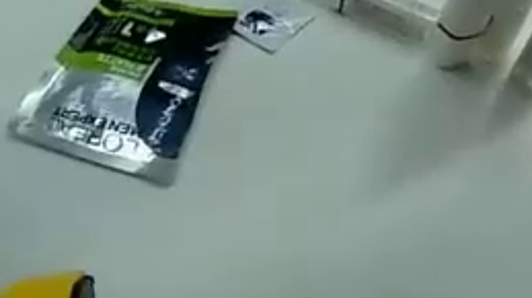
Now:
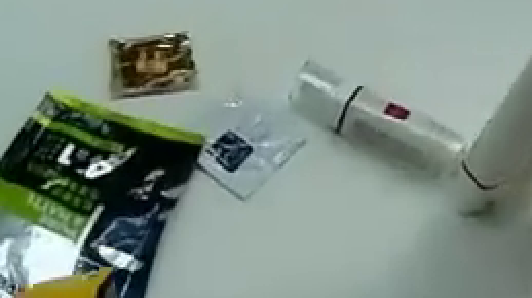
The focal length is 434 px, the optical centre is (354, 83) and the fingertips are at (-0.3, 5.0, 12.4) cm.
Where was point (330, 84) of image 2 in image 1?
out of view
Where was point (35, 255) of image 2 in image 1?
[105, 94]
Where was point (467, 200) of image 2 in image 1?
[444, 54]
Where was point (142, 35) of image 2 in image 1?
out of view
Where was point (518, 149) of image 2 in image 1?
[479, 9]
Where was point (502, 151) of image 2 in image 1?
[465, 8]
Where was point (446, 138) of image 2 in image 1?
[425, 13]
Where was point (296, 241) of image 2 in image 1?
[312, 78]
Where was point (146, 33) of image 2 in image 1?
out of view
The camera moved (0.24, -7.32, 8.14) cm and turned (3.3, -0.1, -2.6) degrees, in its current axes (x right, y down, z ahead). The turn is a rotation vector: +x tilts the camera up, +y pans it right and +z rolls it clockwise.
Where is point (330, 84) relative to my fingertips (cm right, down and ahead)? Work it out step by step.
In image 1: out of view, so can't triangulate
Depth ≈ 29.3 cm
Right of the camera = (x − centre x) × depth ÷ focal length = (330 − 354) × 29.3 ÷ 434 = -1.6 cm
Down from the camera = (y − centre y) × depth ÷ focal length = (84 − 83) × 29.3 ÷ 434 = 0.1 cm
From the fingertips = (right, down, depth) − fingertips = (-1.6, 0.1, 29.3) − (-0.3, 5.0, 12.4) = (-1.3, -4.9, 16.9) cm
If I closed now, would that point be between the fingertips? no
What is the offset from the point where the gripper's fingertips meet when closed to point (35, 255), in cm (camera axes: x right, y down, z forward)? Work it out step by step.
In image 1: (105, 94)
Lens distortion: too large to triangulate
Depth ≈ 16.3 cm
Right of the camera ≈ -16.1 cm
Down from the camera ≈ 8.7 cm
From the fingertips = (right, down, depth) − fingertips = (-16.1, 8.7, 16.3) − (-0.3, 5.0, 12.4) = (-15.8, 3.7, 3.9) cm
If I closed now, would that point be between the fingertips? no
